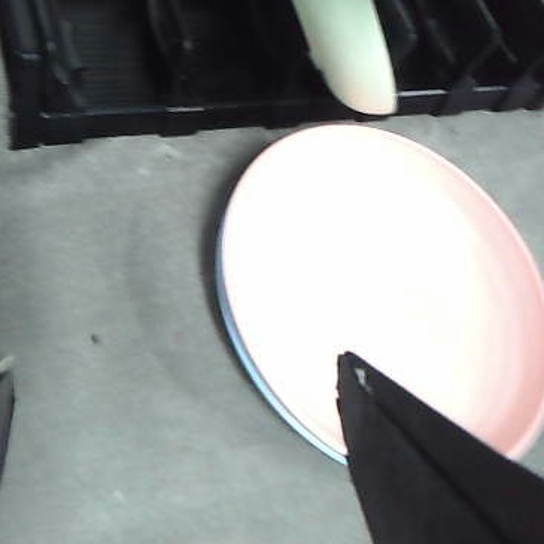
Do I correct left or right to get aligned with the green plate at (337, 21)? right
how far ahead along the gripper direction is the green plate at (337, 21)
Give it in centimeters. roughly 22.2 centimeters
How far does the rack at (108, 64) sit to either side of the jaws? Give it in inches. 1.7 inches to the left
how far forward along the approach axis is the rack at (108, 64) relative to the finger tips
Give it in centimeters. roughly 31.4 centimeters
